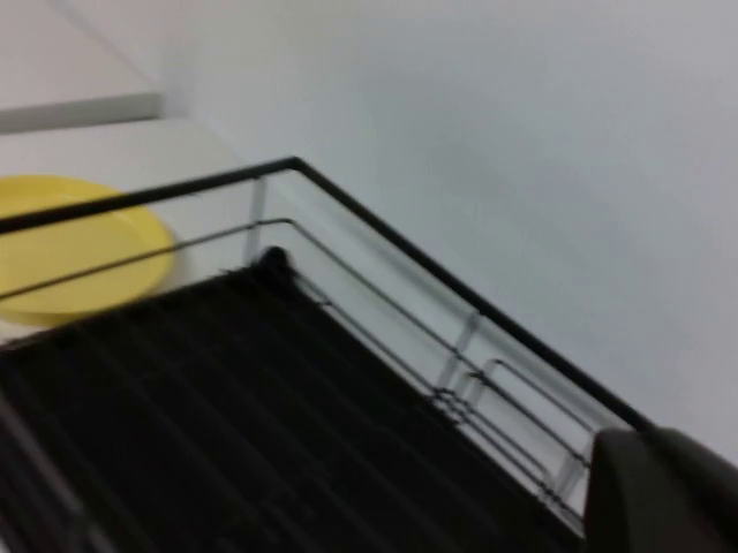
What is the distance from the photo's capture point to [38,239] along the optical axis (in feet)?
1.777

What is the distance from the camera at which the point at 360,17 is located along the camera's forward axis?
0.594 m

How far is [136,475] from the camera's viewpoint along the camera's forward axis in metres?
0.415

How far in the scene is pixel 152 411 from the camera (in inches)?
17.82

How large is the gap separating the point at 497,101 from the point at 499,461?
10.55 inches

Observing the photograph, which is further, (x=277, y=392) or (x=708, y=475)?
(x=277, y=392)

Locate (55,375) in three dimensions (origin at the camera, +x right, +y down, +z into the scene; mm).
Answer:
(-196, 58, 452)

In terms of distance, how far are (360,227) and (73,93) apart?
0.318m

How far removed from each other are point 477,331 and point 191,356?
0.236m

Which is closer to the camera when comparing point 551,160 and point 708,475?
point 708,475

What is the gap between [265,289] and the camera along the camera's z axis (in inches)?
22.46

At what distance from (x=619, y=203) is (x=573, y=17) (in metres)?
0.128

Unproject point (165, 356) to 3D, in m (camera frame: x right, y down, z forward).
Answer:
(-0.137, 0.051, 0.491)

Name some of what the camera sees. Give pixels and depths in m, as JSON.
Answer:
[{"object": "plate", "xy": [70, 249], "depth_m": 0.543}, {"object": "rack", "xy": [230, 392], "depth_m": 0.483}]

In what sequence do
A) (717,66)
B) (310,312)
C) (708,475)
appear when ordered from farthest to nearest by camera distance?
(310,312)
(717,66)
(708,475)

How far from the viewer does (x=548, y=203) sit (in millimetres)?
523

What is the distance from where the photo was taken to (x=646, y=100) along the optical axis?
1.471 feet

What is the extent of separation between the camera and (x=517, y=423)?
0.536m
